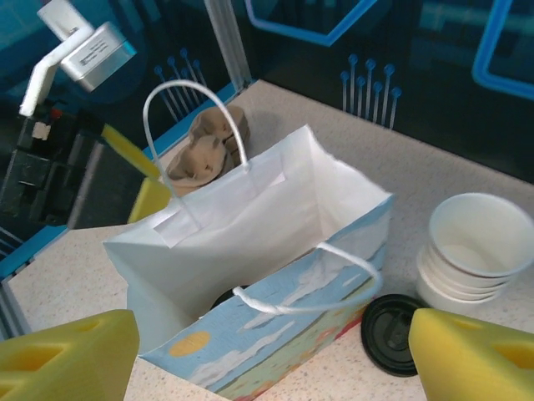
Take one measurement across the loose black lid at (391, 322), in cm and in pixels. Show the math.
Physical size ≈ 8.9 cm
Edge pixels: (386, 371), (395, 294)
Size in the image = √((395 - 386)² + (371 - 294)²) = 78 px
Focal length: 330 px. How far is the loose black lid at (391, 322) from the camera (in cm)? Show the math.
Distance = focal length × physical size / size in the image = 330 × 8.9 / 78 = 37.7 cm
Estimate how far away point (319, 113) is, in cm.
71.5
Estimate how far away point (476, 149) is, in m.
0.545
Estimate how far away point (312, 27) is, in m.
0.614
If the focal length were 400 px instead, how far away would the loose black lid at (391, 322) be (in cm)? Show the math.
Distance = focal length × physical size / size in the image = 400 × 8.9 / 78 = 45.6 cm
